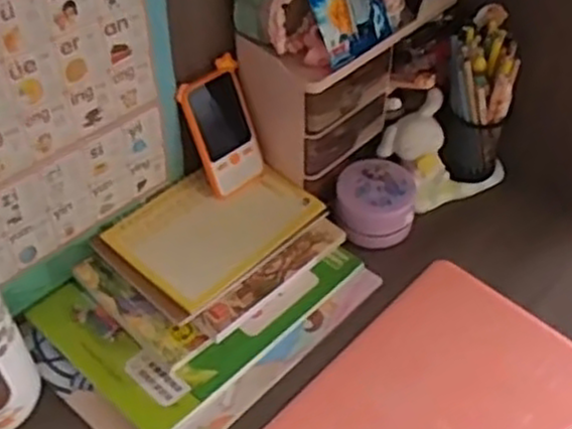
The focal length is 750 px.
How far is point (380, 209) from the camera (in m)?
0.76
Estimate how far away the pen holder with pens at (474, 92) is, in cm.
79.1
